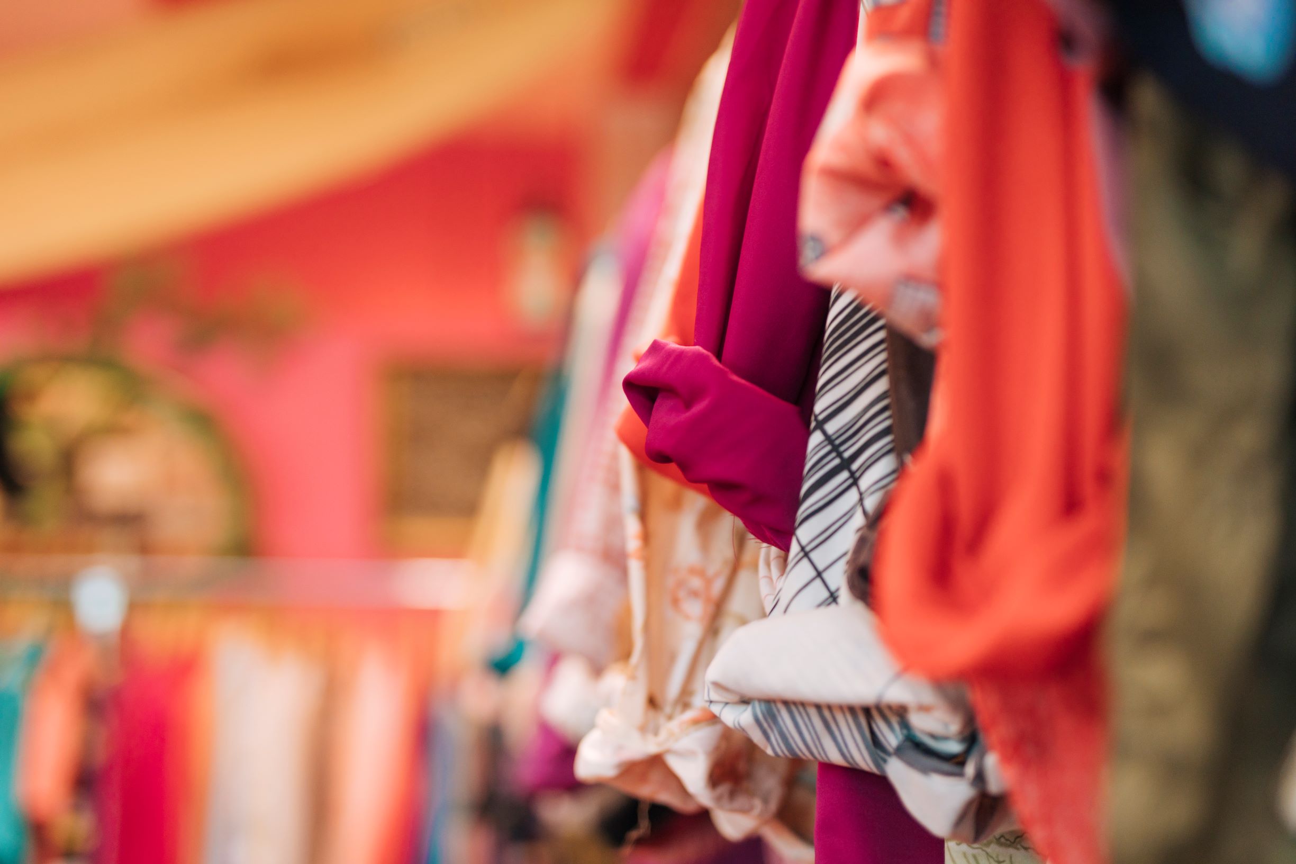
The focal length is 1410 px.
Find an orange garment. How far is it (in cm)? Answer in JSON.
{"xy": [880, 185], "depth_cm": 83.4}
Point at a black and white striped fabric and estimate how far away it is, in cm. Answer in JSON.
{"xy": [835, 632], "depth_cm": 92.2}
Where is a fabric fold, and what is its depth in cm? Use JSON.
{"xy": [721, 433], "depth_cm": 98.0}
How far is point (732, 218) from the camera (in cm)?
107.1
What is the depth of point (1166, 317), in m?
0.73
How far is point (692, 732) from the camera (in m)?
1.12
